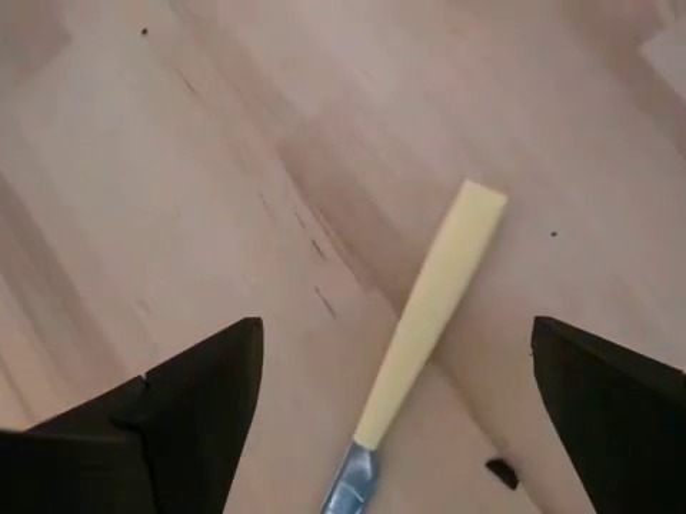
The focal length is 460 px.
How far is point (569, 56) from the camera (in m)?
0.184
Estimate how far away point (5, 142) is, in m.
0.219
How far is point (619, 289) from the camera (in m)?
0.176
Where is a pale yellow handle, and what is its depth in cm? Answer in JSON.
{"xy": [473, 216], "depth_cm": 17.7}
